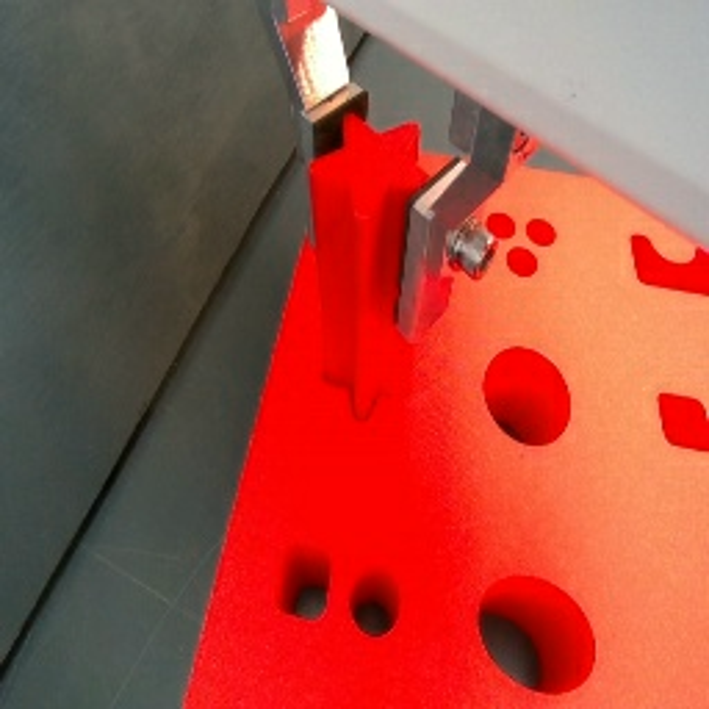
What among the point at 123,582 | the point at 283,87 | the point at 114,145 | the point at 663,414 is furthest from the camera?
the point at 283,87

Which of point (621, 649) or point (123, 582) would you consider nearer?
point (621, 649)

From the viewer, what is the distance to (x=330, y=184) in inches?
4.64

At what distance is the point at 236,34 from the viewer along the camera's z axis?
0.291m

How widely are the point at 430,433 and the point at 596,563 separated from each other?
0.065 meters

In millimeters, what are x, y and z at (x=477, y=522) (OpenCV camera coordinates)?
(47, 44, 153)

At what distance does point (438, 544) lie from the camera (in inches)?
5.91

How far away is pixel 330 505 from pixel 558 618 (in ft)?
0.275

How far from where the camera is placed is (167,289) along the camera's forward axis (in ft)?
0.799

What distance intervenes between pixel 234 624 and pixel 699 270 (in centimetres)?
23.7

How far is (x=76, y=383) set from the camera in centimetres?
20.8

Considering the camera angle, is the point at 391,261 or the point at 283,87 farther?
the point at 283,87

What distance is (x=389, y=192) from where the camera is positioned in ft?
0.378

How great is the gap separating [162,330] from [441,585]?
17.8 centimetres

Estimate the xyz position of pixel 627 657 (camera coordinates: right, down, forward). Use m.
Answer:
(0.090, 0.072, 0.137)

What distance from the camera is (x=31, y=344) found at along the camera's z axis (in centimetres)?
19.7

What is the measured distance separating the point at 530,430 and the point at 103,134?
0.242 m

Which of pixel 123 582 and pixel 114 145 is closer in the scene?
pixel 123 582

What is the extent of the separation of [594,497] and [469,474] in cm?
4.5

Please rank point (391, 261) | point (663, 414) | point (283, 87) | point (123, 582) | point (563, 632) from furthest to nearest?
1. point (283, 87)
2. point (123, 582)
3. point (663, 414)
4. point (563, 632)
5. point (391, 261)

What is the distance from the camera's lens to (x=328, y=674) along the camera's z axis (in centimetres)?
13.5

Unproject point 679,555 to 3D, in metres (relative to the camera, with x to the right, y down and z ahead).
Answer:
(0.116, 0.052, 0.150)

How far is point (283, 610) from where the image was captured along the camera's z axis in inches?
5.84
